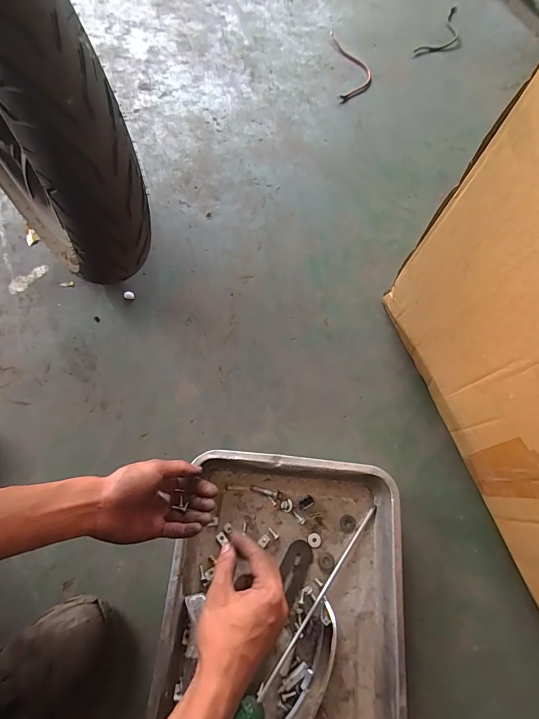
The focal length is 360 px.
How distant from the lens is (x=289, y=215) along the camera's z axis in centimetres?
71.3

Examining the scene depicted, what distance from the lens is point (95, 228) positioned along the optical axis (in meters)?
0.393

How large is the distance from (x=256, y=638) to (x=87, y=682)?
0.806 ft

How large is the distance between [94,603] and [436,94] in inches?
46.14

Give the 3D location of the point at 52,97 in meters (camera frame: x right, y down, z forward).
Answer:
(-0.183, -0.222, 0.306)

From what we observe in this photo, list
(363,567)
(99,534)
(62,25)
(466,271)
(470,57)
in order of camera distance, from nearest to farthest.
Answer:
(62,25)
(99,534)
(466,271)
(363,567)
(470,57)

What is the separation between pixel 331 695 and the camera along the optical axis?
1.464 feet

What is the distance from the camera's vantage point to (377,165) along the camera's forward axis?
76.9cm

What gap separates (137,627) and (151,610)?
24 millimetres

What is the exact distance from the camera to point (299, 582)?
491 millimetres

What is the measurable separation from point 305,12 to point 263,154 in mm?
524

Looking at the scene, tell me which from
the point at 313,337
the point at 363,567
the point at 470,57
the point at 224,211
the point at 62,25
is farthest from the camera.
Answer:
the point at 470,57

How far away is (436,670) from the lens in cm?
46.8

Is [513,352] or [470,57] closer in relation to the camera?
[513,352]

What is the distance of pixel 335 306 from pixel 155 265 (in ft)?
1.098

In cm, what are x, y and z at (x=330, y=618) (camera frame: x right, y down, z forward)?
(7.9, 33.2, 46.4)

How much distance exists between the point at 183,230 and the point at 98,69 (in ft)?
1.188

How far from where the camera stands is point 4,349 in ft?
1.919

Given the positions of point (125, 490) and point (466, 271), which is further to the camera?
point (466, 271)

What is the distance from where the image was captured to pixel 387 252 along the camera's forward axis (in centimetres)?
69.2

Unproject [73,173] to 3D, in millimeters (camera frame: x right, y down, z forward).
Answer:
(-185, -176, 343)

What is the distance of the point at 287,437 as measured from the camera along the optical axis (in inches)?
22.20
